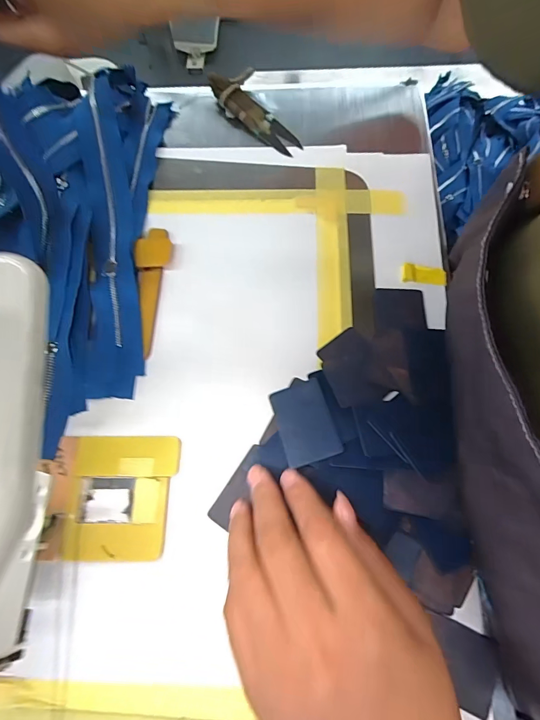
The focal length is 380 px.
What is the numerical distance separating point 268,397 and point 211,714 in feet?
0.56

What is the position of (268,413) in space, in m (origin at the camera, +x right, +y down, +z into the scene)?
(-0.001, 0.035, 0.252)

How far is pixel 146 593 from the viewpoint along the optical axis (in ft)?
0.71

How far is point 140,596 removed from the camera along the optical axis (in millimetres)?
217

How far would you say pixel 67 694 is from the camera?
0.669 ft

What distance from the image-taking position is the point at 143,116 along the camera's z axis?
357 mm

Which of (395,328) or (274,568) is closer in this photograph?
(274,568)

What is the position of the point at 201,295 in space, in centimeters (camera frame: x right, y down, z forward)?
(-5.2, -4.9, 28.8)

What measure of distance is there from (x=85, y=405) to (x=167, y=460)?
73 millimetres

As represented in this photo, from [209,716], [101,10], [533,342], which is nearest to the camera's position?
[533,342]

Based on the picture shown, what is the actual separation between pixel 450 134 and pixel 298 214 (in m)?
0.43

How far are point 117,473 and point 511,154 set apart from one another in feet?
2.31

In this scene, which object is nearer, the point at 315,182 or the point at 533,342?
the point at 533,342

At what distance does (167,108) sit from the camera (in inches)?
14.18

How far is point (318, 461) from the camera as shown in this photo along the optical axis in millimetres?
232

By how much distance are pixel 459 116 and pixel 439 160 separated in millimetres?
94

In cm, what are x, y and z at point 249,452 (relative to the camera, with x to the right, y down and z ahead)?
(-1.3, 5.9, 24.5)

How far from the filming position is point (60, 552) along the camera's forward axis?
22.2 centimetres

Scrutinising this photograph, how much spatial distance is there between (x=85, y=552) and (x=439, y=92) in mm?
795

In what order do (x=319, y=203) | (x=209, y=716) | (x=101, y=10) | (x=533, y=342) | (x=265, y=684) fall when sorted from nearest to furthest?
1. (x=265, y=684)
2. (x=533, y=342)
3. (x=209, y=716)
4. (x=101, y=10)
5. (x=319, y=203)

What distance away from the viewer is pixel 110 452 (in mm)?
242

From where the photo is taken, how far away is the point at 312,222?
306 mm

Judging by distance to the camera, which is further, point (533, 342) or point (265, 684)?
point (533, 342)
